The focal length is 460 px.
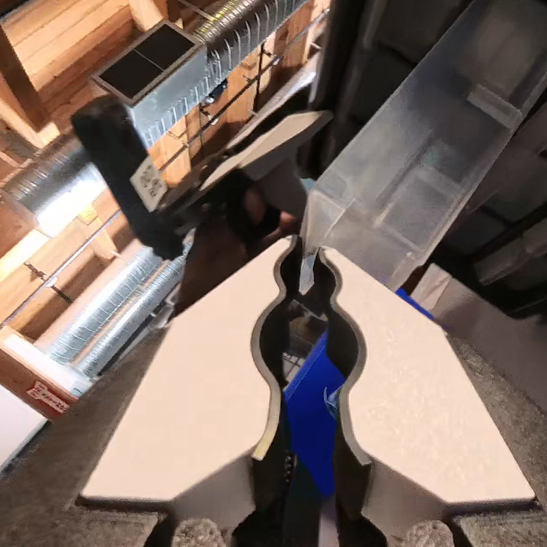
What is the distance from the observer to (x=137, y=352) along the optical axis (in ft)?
0.301

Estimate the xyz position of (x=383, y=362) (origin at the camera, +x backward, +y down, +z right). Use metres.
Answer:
(-0.086, 0.018, 0.022)

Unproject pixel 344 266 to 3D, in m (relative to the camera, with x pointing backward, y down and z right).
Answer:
(-0.117, -0.002, 0.019)

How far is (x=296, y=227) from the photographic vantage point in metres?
0.353

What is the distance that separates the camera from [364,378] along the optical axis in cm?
8.3

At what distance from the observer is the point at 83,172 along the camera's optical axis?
9.450ft

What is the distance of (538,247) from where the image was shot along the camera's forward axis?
0.253 meters

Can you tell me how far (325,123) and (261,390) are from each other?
0.225m

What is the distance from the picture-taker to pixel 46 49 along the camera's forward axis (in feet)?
10.570

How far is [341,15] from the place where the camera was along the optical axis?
216mm

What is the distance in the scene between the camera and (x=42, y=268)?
4.605 metres

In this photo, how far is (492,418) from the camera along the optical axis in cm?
7.4

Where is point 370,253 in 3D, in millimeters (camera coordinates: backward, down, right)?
(-142, -6, 32)
